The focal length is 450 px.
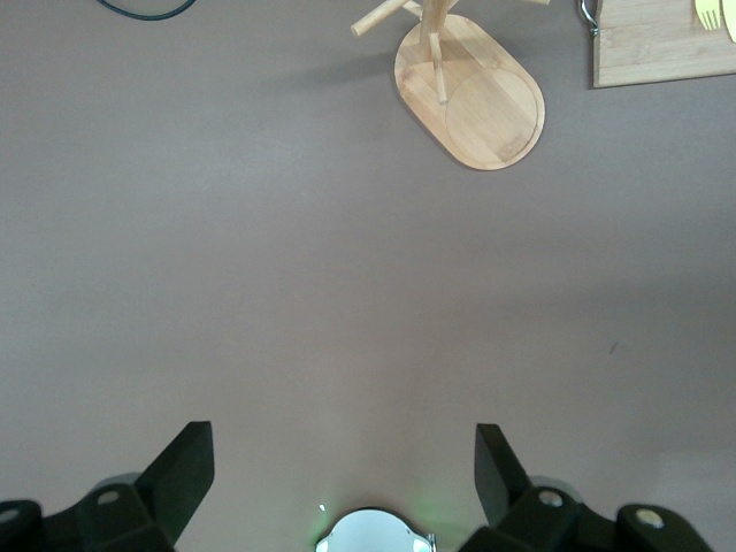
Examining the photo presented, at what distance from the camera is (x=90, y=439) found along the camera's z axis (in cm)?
74.0

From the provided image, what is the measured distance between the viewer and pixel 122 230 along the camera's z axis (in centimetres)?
66.1

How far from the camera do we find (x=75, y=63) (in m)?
0.62

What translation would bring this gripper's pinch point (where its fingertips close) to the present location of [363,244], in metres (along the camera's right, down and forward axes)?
(-0.001, -0.115, 0.475)

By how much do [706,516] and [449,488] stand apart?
0.40 metres

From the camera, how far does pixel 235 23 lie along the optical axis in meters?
0.59

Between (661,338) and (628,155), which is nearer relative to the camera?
(628,155)

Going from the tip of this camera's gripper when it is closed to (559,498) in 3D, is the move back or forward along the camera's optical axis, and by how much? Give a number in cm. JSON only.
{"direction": "back", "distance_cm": 6.1}

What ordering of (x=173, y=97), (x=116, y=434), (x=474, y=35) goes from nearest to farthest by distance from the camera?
(x=474, y=35)
(x=173, y=97)
(x=116, y=434)

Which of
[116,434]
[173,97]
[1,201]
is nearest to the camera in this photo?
[173,97]

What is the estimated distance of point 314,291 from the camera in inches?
25.93

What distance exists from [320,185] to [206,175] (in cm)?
16.5

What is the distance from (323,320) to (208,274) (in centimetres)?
18.5

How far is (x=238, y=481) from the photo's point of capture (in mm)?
736

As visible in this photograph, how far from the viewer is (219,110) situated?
61.5cm

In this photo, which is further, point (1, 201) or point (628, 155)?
point (1, 201)

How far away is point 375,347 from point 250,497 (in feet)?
1.12

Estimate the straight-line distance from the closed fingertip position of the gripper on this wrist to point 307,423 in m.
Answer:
0.57

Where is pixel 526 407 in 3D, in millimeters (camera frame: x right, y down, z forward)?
(234, 192, 673)

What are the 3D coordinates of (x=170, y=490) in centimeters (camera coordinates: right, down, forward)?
(-5.4, 5.7, 12.0)

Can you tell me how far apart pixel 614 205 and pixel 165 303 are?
2.185 feet

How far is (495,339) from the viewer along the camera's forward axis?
655 millimetres

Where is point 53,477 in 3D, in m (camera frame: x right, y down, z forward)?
(-0.548, 0.339, 0.761)

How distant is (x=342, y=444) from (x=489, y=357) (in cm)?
27.0

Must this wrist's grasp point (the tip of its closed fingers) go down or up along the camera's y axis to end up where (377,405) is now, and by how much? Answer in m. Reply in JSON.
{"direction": "down", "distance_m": 0.130}

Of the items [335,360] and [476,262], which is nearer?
[476,262]

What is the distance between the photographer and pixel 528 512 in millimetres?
101
